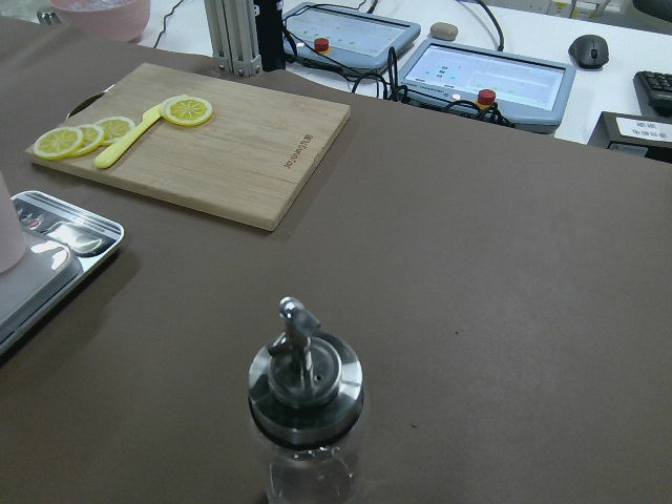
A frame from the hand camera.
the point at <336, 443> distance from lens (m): 0.212
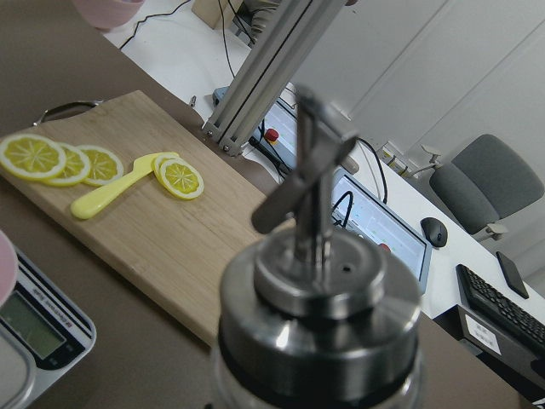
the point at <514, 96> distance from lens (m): 2.095
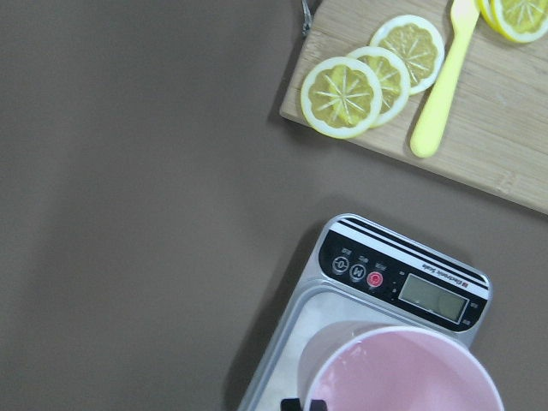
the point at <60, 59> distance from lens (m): 0.290
